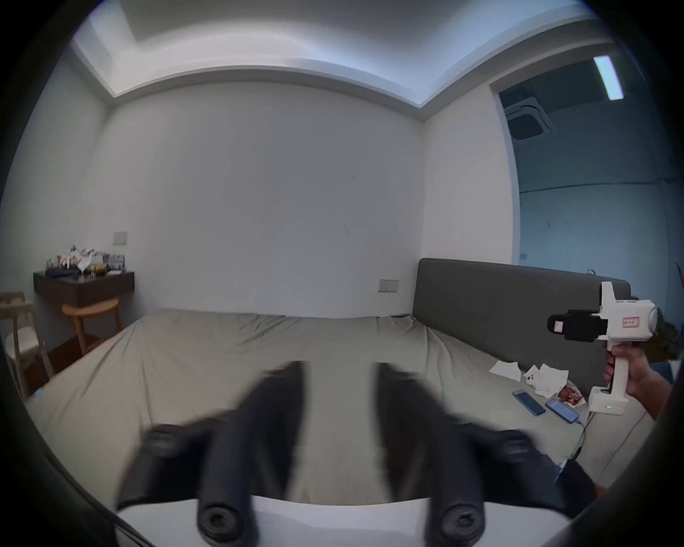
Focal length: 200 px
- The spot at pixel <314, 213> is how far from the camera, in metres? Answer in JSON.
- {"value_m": 1.35}
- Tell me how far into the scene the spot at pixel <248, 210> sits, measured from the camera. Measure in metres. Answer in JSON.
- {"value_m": 1.21}
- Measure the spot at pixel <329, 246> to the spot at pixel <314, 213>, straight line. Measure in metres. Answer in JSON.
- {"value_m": 0.25}
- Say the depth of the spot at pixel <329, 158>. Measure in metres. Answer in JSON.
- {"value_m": 1.33}
